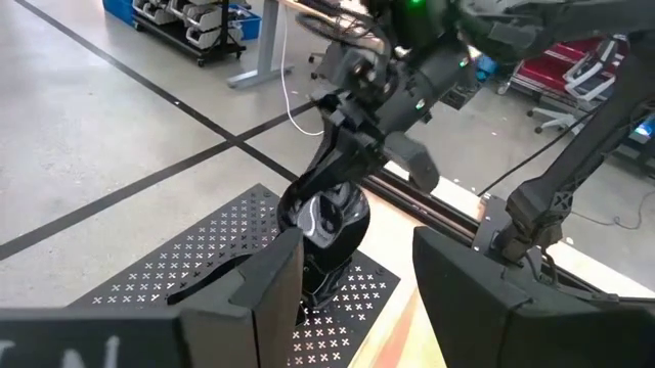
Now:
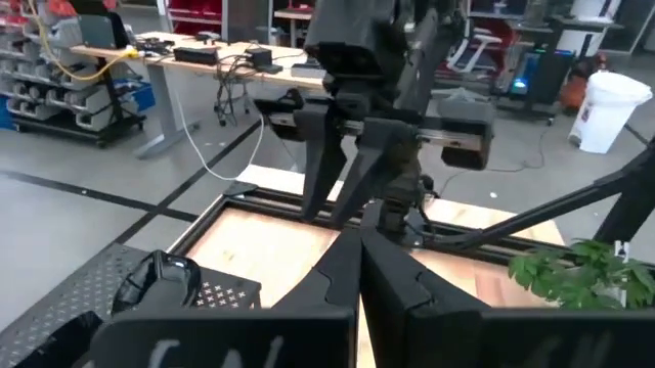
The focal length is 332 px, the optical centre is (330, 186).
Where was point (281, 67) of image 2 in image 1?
hidden
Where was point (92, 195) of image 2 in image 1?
[183, 108]
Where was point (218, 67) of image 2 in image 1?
[337, 21]
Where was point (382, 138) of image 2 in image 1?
moved
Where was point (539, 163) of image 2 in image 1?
[634, 224]
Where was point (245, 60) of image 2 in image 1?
[365, 21]
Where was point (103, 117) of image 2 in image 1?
[210, 37]
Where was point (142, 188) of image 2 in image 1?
[224, 115]
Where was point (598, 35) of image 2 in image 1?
out of view
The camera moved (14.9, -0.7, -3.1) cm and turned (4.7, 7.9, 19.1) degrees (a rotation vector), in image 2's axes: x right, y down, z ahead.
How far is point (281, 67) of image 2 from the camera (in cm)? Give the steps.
Match in image 1: hidden, so can't triangulate
Estimated depth ≈ 188.0 cm
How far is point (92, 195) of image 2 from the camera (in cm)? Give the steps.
Match in image 1: (183, 108)
Lens distortion: small
Corrected for the turn = (183, 108) rotated by (-4.7, -7.9, -19.1) degrees = (112, 194)
Shift in x = 112 − 92 = 20 px
Pixels from centre = 112 − 330 = -218 px
Depth = (focal length × move right − pixels from centre × move ahead) ÷ shift = (332 × 14.9 − (-218) × (-3.1)) ÷ 20 = (4946.8 − 675.8) ÷ 20 = 4271 ÷ 20 = 213.6 cm
